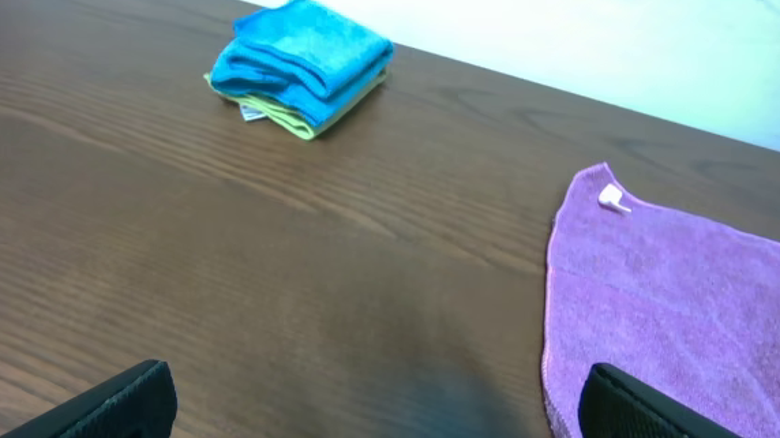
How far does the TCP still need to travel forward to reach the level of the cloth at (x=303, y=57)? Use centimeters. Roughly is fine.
Around 30 centimetres forward.
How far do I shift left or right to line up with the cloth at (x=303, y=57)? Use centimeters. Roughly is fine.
Something like 6 centimetres to the left.
